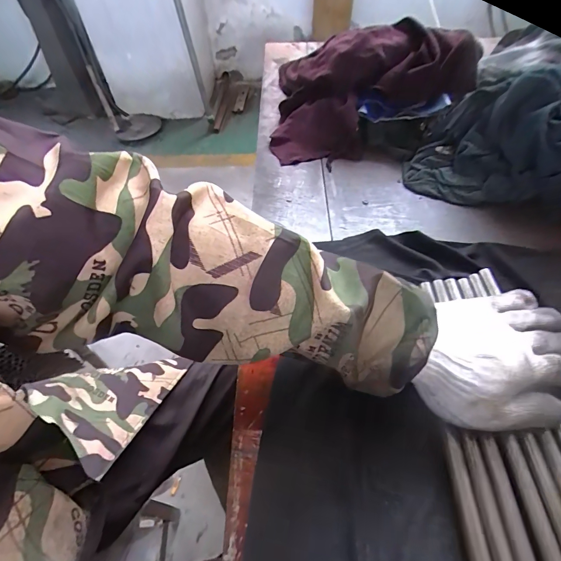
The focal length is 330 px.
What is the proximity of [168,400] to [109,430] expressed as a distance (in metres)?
0.082

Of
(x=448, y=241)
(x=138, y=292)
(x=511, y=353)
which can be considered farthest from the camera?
(x=448, y=241)

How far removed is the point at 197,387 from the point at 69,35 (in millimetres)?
1918

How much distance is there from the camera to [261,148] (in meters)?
0.548

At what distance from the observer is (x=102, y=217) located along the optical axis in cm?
18.4

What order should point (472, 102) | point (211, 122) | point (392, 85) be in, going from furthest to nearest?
point (211, 122), point (392, 85), point (472, 102)

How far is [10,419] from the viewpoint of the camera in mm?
162

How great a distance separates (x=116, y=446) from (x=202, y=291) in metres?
0.307

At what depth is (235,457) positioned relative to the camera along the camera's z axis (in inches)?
10.73

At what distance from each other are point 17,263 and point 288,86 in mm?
608

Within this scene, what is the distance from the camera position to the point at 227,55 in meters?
1.779

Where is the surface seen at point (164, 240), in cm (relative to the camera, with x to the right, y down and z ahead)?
(-6.2, -2.2, 17.9)

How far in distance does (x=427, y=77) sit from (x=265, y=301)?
1.661 ft

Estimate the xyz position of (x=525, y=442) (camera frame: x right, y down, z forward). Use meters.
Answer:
(0.194, 0.129, 0.264)

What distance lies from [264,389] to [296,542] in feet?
0.371

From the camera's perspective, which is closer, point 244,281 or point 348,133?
point 244,281

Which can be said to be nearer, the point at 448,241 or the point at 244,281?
the point at 244,281

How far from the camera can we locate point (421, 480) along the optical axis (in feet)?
0.837

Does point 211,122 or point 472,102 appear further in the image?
point 211,122

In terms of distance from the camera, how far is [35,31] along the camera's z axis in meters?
1.611

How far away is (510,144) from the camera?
0.435 m

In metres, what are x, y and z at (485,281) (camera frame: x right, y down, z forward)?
(0.226, 0.001, 0.367)

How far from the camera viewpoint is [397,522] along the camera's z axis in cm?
24.2
